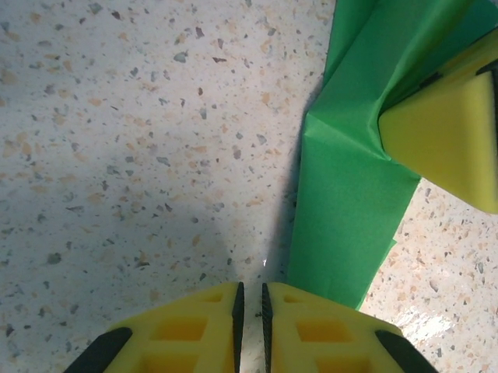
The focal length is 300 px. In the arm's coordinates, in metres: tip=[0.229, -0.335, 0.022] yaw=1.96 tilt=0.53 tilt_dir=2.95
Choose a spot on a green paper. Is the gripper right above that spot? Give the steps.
Green paper: at (355, 193)
Going straight down, the gripper lands at: (244, 285)
Offset right in the picture ≈ 0.041 m
Offset up in the picture ≈ 0.031 m
Picture right, in the arm's axes = (cos(yaw), sin(yaw)) = (cos(1.96), sin(1.96)) = (-0.379, 0.925)
Picture up, in the arm's axes = (-sin(yaw), cos(yaw)) = (-0.925, -0.379)
Move = offset right · picture right + offset up · picture up = 0.041 · (-0.379, 0.925) + 0.031 · (-0.925, -0.379) = (-0.044, 0.026) m
New position = tip + move = (0.229, -0.335) + (-0.044, 0.026) = (0.185, -0.309) m
Distance to move = √((-0.044)² + 0.026²) = 0.051 m
Lined up (within 0.02 m)? 0.051 ≥ 0.02, so no
